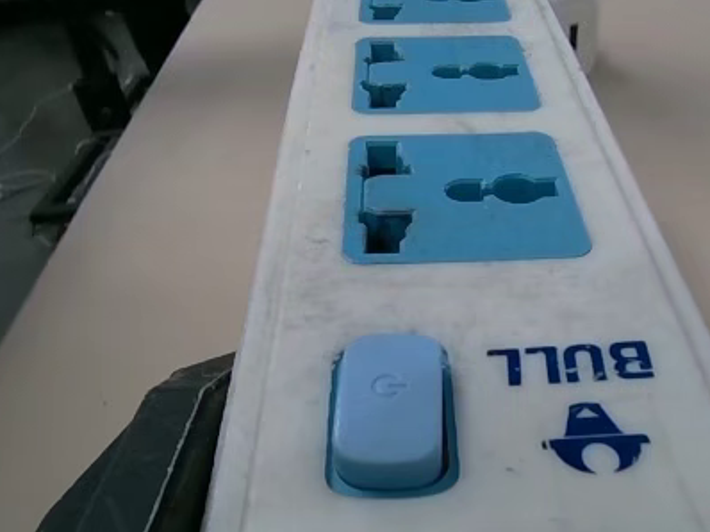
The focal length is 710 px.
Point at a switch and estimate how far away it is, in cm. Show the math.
Location: (386, 436)
Edges: (334, 412), (443, 412)
Apparent span = 443 - 334 = 109 px
Actual span ~ 1.0 cm
Depth = focal length * actual span / apparent span = 710 * 1.0 / 109 = 6.5 cm
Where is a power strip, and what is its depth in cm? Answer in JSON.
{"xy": [493, 459], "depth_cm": 6.5}
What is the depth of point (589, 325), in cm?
7.5
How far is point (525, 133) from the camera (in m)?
0.11
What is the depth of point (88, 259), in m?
0.24
